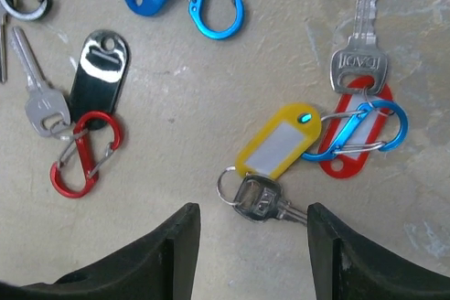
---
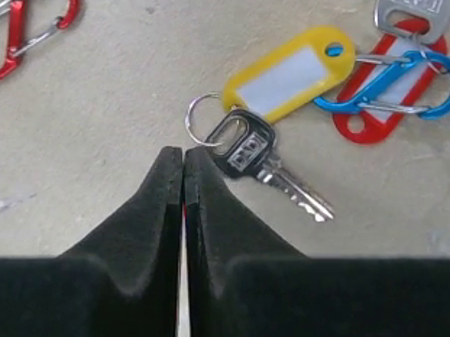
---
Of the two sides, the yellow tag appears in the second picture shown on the right.
